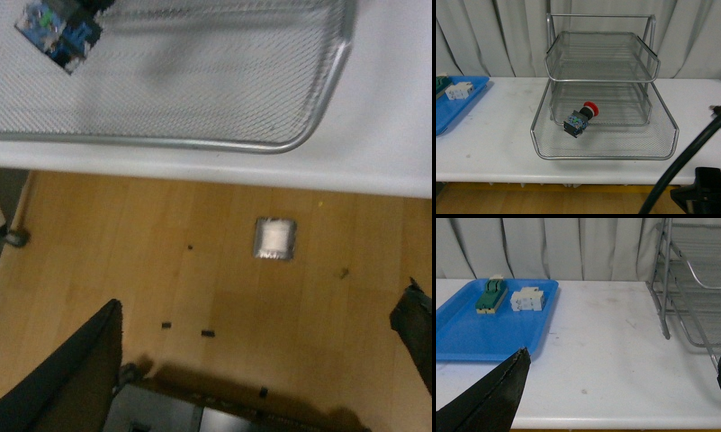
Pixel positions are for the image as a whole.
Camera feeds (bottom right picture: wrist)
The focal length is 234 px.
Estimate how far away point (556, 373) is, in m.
0.43
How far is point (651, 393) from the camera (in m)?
0.40
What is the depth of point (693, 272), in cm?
38.6
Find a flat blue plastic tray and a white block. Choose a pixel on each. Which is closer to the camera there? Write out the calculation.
Flat blue plastic tray: at (465, 334), depth ≈ 51.4 cm
White block: at (527, 299), depth ≈ 58.4 cm
Compare the depths: 51.4 < 58.4
Closer: flat blue plastic tray
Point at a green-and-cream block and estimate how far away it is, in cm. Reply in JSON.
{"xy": [491, 296], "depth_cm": 60.4}
